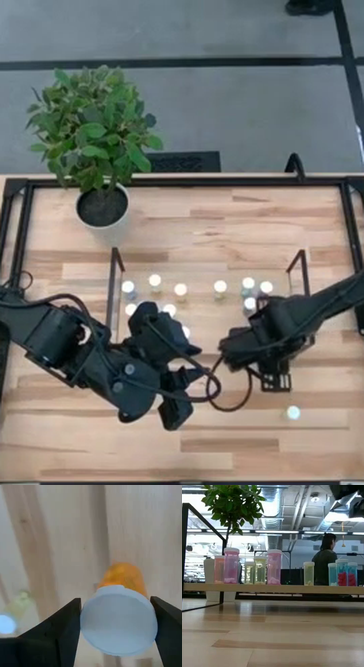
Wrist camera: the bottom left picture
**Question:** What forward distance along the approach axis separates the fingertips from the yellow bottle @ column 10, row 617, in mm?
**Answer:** about 57 millimeters

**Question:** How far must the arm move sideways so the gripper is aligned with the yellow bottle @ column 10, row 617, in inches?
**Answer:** 4.3 inches left

